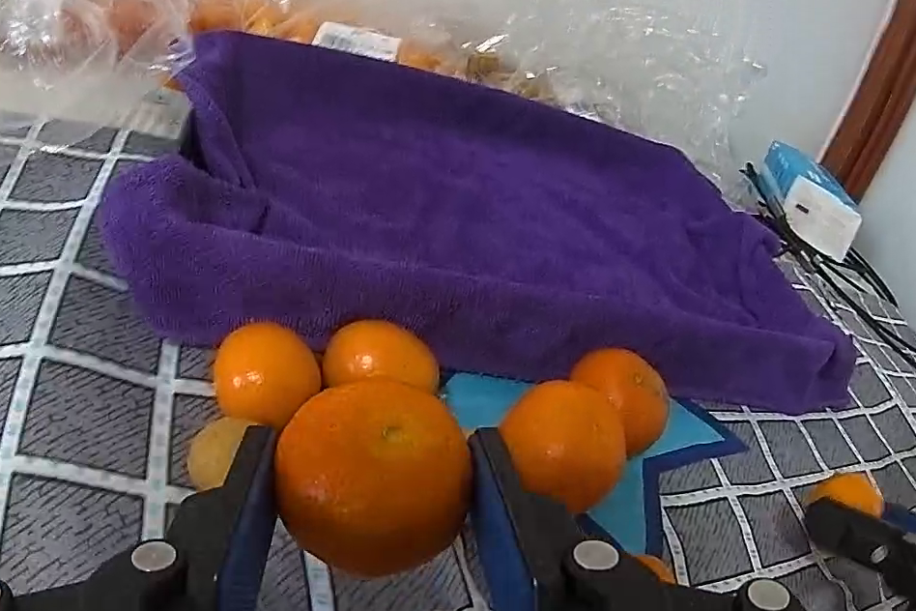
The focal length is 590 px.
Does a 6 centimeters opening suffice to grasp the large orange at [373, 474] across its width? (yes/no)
Yes.
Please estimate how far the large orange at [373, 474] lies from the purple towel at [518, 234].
The distance is about 21.1 centimeters.
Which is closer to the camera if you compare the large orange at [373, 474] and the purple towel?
the large orange
